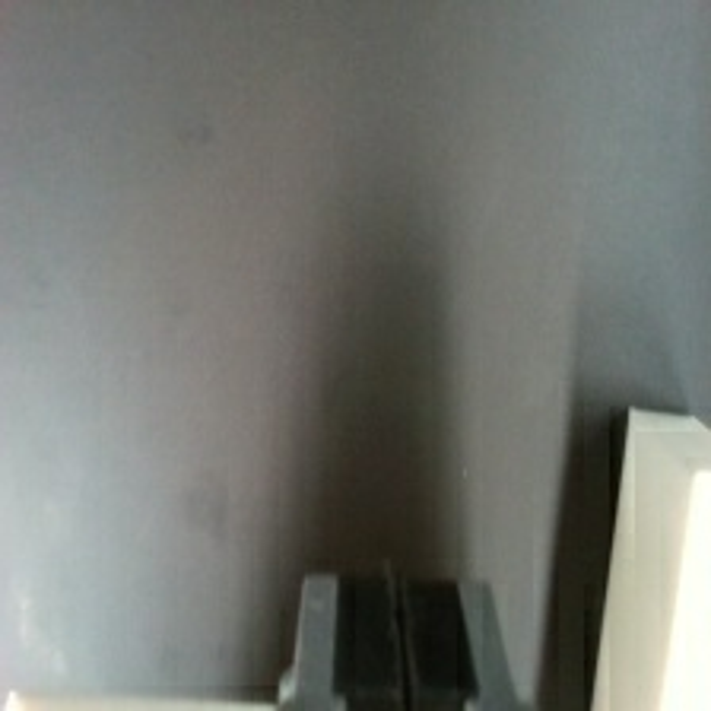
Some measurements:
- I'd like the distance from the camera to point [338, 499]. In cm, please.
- It's about 15.1 centimeters away.
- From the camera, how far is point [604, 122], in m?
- Looks like 0.139 meters.
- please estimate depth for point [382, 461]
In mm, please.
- It's about 150 millimeters away.
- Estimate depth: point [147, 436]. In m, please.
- About 0.146 meters from the camera.
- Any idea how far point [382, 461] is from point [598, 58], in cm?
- roughly 8.7 centimeters
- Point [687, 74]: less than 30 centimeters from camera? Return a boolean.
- true
